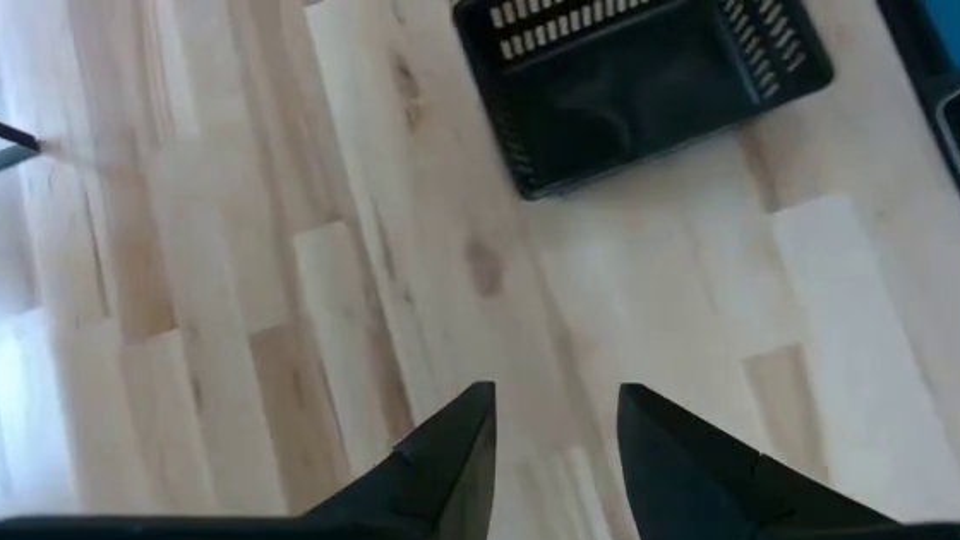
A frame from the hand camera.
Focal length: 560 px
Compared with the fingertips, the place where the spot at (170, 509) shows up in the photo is lower.
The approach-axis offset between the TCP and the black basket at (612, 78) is 10 inches.
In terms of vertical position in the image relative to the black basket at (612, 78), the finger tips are further down.
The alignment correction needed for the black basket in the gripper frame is 2 inches right and 3 inches up.
